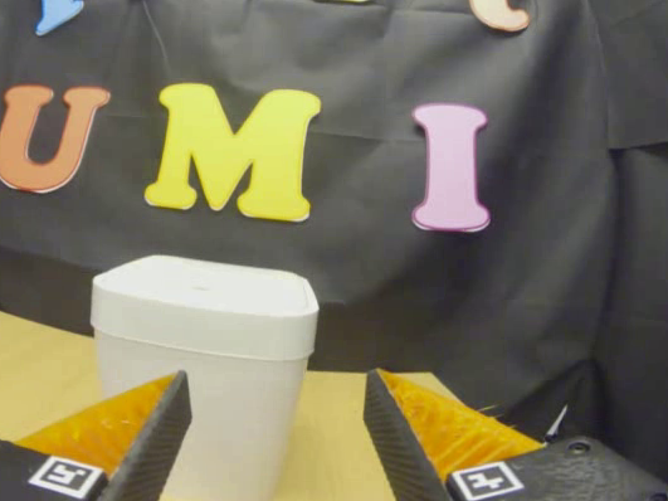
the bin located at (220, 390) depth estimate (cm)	31.4
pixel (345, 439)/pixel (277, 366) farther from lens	pixel (345, 439)
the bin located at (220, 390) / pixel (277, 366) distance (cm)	5.6
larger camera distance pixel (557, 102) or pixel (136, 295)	pixel (557, 102)
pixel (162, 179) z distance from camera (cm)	77.5
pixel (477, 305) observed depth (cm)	83.5
